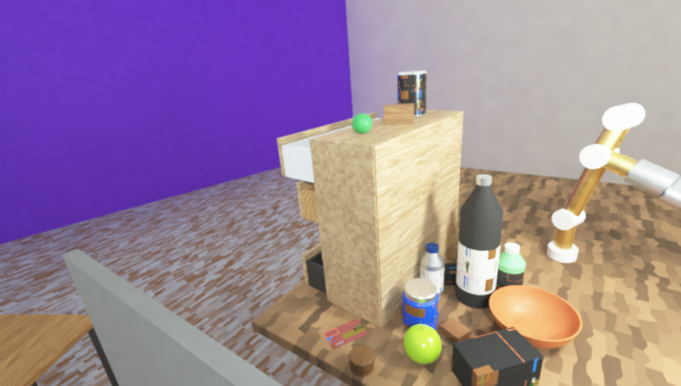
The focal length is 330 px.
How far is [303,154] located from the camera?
2.437 ft

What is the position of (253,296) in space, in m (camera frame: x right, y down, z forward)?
(-0.514, 0.609, 1.959)

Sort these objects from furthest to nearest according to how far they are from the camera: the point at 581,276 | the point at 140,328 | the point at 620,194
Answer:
the point at 620,194, the point at 581,276, the point at 140,328

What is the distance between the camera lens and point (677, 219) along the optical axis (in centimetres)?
108.8

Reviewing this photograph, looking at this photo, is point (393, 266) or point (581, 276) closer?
point (393, 266)

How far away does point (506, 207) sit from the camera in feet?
4.15

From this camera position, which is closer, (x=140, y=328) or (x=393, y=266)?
(x=140, y=328)

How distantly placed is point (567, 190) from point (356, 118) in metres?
1.14

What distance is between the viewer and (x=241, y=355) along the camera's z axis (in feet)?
5.11

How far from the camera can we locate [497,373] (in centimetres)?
55.1

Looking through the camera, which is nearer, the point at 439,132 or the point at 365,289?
the point at 365,289

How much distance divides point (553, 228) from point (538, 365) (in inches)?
25.96

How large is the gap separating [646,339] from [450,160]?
0.54 meters

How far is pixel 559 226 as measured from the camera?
89.7cm

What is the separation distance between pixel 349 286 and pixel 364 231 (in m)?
0.17

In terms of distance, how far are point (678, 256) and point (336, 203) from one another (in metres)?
0.96

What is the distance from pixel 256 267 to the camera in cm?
224.7

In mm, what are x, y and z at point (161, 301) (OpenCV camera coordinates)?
(-1064, 648, 1977)

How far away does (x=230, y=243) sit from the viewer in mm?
2597

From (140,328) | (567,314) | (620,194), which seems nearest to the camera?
(140,328)

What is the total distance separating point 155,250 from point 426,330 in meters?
2.53

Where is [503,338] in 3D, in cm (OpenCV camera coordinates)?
(29.8, 26.6, 60.5)

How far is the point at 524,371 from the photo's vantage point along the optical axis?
1.858 feet
